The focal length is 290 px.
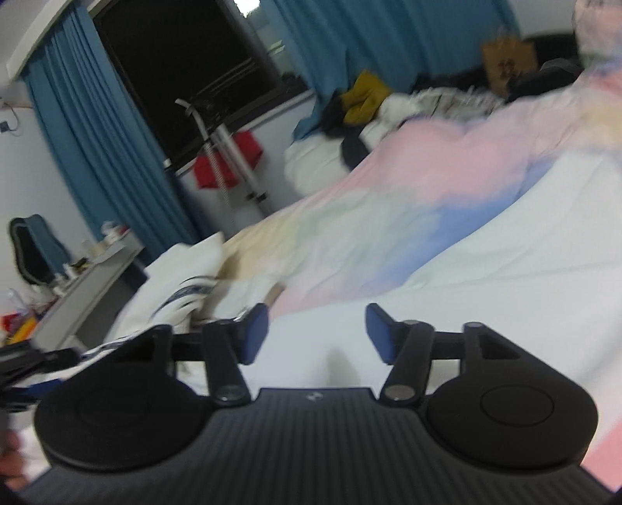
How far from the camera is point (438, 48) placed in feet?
4.283

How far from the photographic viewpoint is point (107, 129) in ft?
4.754

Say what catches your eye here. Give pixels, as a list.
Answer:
- garment [188,285]

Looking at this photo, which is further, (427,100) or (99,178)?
(99,178)

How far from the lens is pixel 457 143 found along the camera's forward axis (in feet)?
1.430

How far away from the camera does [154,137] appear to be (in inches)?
64.87

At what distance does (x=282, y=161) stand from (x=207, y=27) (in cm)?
109.2

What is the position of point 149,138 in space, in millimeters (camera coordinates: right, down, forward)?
(-1090, -697, 1557)

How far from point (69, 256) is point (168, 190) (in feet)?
3.112

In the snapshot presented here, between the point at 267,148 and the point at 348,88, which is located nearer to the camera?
the point at 348,88

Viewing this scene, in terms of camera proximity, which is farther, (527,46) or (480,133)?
(527,46)

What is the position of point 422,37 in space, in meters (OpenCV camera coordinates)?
(0.606, -1.206, 1.262)

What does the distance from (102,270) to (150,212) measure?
56.1 cm

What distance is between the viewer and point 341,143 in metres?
1.172

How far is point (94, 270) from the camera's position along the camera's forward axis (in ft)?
4.248

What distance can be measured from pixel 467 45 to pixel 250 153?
1.521 meters

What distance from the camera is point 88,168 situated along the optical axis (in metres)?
1.586

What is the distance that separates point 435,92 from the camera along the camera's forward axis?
39.72 inches
